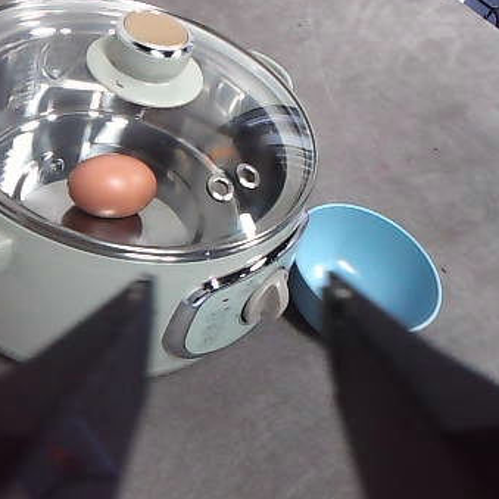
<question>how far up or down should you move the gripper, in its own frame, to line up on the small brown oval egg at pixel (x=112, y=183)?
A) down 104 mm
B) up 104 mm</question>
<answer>A)</answer>
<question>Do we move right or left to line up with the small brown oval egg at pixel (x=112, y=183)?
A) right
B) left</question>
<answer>B)</answer>
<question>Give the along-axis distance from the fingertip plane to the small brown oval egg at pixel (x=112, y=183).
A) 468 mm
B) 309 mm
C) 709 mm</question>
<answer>B)</answer>
